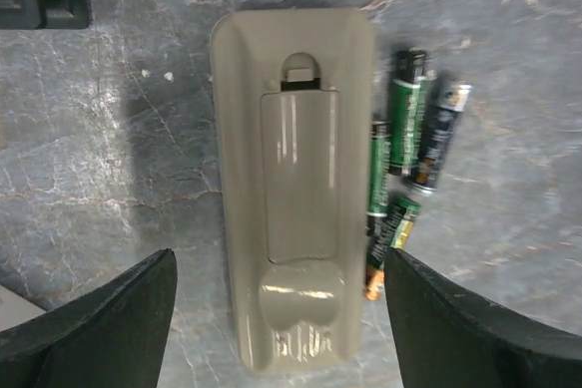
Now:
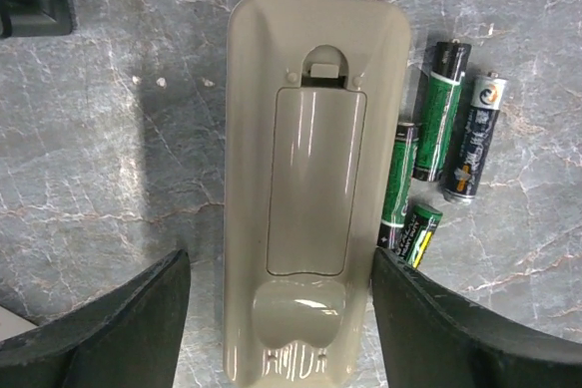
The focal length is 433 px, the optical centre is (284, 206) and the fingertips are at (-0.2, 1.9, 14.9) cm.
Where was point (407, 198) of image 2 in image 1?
[386, 190]
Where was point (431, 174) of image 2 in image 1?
[404, 169]
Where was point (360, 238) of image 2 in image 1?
[350, 229]
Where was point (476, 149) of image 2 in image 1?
[437, 144]
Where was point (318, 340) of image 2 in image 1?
[322, 320]
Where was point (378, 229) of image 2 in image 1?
[366, 221]
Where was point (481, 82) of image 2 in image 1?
[446, 86]
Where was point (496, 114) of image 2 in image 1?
[460, 115]
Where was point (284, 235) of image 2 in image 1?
[281, 226]
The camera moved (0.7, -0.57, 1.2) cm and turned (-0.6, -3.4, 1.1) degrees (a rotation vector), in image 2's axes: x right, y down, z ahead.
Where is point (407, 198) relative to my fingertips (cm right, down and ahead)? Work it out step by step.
In image 1: (386, 190)
Lens distortion: small
Without the rotation = (386, 190) rotated by (0.6, 3.4, -1.1) degrees = (413, 183)
Disparity in y = 183 - 198 = -15 px
Pixels from centre = 183 - 206 = -23 px
Depth = (focal length · move down - pixels from centre · move ahead) / disparity = (433 · (-0.57) - (-23) · 1.2) / (-15) = (-246.81 - (-27.6)) / (-15) = -219.21 / (-15) = 14.6 cm
Right of the camera = (x - centre x) · depth / focal length = (407 - 284) · 14.6 / 433 = 4.1 cm
Down from the camera = (y - centre y) · depth / focal length = (198 - 206) · 14.6 / 433 = -0.3 cm
From the fingertips = (right, down, depth) - fingertips = (4.1, -0.3, 14.6) - (-0.2, 1.9, 14.9) = (4.3, -2.2, -0.3) cm
Would closing now pinch that exact spot? maybe
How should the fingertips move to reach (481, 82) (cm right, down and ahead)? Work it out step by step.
In image 1: (446, 86)
Lens distortion: small
Without the rotation = (446, 86) rotated by (0.6, 3.4, -1.1) degrees = (474, 75)
Disparity in x = 474 - 481 = -7 px, too small to triangulate
Depth ≈ 13.1 cm
Right of the camera = (x - centre x) · depth / focal length = (481 - 284) · 13.1 / 433 = 6.0 cm
Down from the camera = (y - centre y) · depth / focal length = (82 - 206) · 13.1 / 433 = -3.8 cm
From the fingertips = (right, down, depth) - fingertips = (6.0, -3.8, 13.1) - (-0.2, 1.9, 14.9) = (6.2, -5.7, -1.8) cm
Would closing now pinch that exact spot? no
